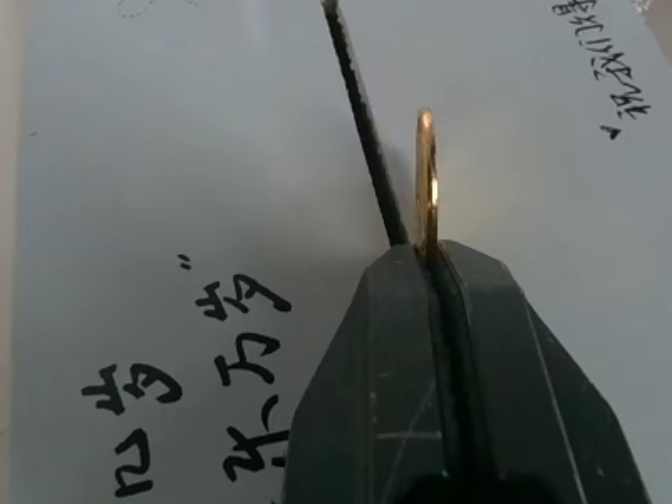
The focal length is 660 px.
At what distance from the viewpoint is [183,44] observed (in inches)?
5.12

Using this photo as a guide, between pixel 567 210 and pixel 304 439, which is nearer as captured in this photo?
pixel 304 439

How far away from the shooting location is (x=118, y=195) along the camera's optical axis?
0.379 feet

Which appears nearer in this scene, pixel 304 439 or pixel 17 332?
pixel 304 439

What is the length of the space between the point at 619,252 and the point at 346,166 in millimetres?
50

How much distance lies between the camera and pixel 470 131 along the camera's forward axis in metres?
0.120

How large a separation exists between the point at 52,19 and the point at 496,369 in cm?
11.6

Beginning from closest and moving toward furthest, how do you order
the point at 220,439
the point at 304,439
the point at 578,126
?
the point at 304,439 < the point at 220,439 < the point at 578,126

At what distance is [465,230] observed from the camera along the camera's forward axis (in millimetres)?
111

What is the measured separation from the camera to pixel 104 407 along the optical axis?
9.8 centimetres

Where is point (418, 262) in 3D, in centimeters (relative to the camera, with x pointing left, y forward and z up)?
(-1.3, 10.2, -0.1)

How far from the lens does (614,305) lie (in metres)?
0.106

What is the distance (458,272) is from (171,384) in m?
0.046

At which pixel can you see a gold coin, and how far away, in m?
(428,171), 0.108 m

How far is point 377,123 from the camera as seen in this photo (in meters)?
0.120

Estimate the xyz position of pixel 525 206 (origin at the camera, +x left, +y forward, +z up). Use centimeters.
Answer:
(-3.3, 11.4, 0.8)

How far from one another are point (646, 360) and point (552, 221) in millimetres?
27

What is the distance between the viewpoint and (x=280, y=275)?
10.8 cm
